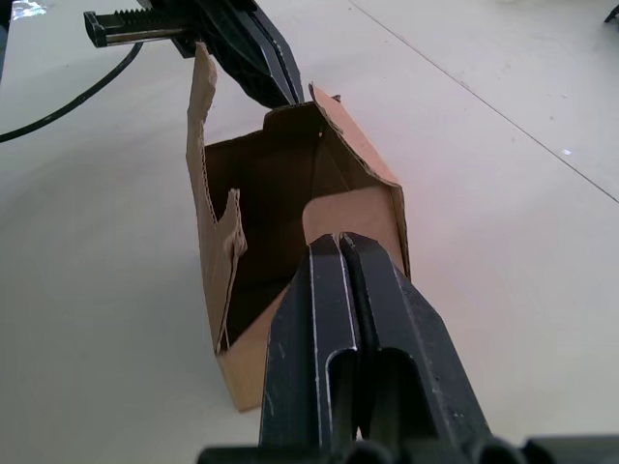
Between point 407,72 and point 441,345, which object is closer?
point 441,345

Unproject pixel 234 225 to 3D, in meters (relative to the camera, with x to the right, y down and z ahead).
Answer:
(-0.019, -0.001, 0.099)

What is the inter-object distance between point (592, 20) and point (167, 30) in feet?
1.462

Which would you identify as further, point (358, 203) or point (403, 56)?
point (403, 56)

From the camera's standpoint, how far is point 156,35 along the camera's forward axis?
0.188 meters

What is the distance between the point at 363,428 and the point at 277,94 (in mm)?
147

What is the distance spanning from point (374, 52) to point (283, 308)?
37.2 centimetres

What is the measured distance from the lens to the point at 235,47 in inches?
6.86

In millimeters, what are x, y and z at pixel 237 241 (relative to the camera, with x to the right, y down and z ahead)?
(-19, 3, 99)

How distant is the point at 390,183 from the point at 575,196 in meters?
0.199

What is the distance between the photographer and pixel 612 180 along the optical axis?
0.832 feet

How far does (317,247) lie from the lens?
80 millimetres

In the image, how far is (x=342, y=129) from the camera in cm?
13.4

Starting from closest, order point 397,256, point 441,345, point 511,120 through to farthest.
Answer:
1. point 441,345
2. point 397,256
3. point 511,120

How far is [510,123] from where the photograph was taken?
0.968ft

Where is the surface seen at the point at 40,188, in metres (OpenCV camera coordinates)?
(-0.199, -0.030, 0.276)

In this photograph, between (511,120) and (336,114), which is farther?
(511,120)

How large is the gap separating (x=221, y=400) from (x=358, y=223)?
11.1 cm

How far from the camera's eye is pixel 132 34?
0.181m

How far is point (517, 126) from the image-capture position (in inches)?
11.58

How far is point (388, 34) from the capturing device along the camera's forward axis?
399mm

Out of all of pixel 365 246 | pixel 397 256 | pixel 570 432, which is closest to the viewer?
pixel 365 246

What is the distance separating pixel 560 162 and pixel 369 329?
10.73 inches
